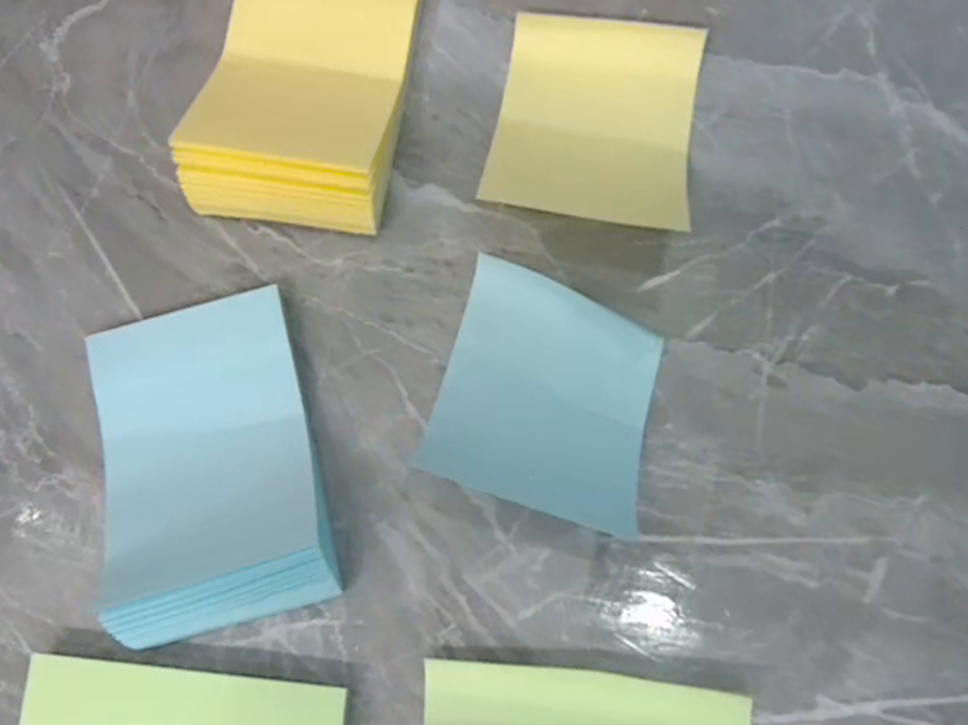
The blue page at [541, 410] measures 51 mm across.
